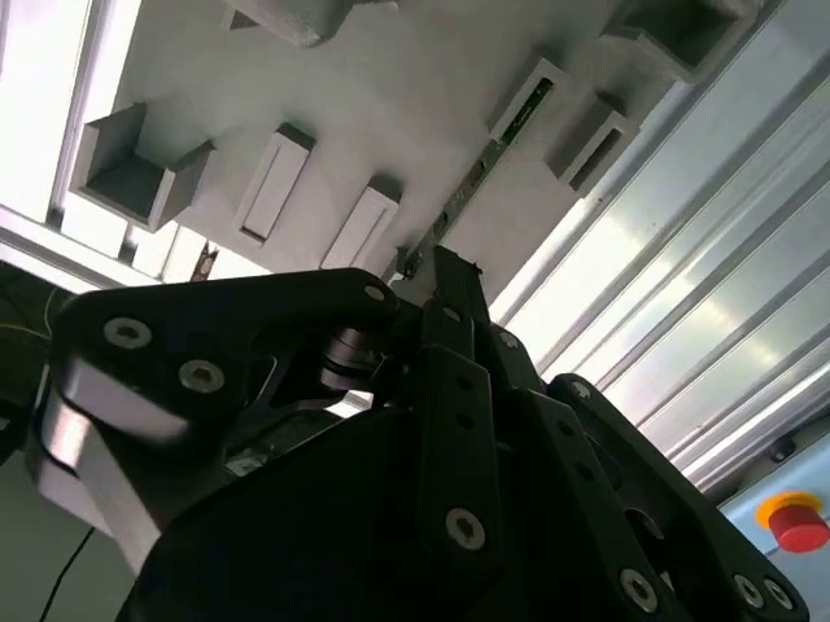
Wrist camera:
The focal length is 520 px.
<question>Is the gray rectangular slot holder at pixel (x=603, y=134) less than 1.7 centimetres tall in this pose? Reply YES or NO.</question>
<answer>NO</answer>
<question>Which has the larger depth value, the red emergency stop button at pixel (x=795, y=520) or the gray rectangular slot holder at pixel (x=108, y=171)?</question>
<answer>red emergency stop button</answer>
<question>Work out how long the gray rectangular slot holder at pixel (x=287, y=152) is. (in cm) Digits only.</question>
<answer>5.8</answer>
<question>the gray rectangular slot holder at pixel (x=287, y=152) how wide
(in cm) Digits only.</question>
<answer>1.8</answer>
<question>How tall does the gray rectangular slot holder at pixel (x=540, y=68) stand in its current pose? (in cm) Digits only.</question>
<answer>2.6</answer>
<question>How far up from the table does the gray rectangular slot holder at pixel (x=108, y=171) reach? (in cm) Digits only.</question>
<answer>3.6</answer>
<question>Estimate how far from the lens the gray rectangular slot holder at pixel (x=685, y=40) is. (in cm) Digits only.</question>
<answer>18.9</answer>
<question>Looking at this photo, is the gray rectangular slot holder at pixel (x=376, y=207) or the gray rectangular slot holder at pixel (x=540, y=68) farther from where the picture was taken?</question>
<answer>gray rectangular slot holder at pixel (x=376, y=207)</answer>
